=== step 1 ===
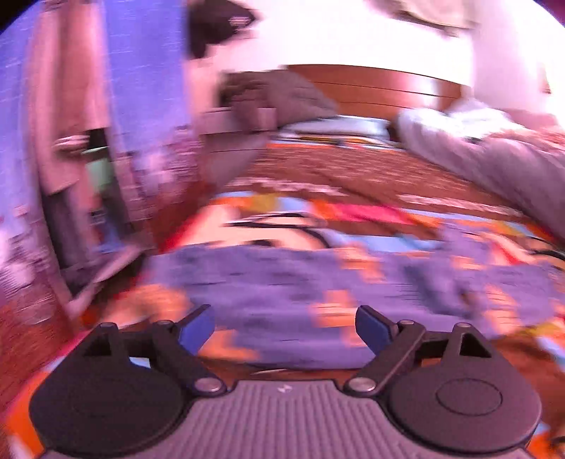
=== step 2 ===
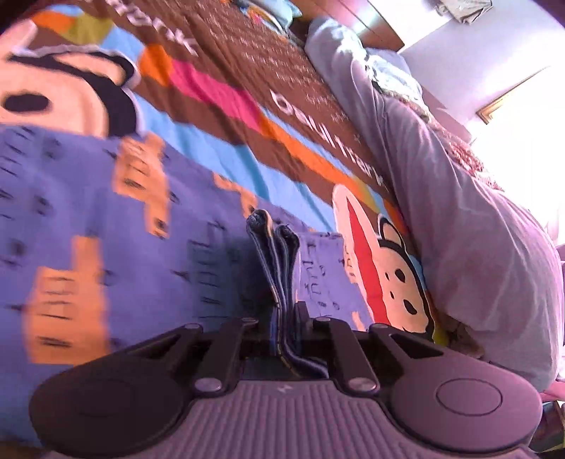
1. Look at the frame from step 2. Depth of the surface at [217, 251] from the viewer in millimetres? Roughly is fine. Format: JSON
{"answer_mm": 189}
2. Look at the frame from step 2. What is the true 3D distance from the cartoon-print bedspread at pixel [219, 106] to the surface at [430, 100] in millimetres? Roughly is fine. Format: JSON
{"answer_mm": 1626}
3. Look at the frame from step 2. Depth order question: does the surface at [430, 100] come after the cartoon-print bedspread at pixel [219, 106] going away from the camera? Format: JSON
{"answer": true}
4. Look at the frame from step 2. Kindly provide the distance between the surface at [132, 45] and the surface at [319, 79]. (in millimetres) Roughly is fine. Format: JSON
{"answer_mm": 783}
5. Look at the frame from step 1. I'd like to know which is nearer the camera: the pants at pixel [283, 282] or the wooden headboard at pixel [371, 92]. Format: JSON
{"answer": "pants"}
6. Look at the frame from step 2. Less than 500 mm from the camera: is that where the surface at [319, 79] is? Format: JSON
{"answer": false}
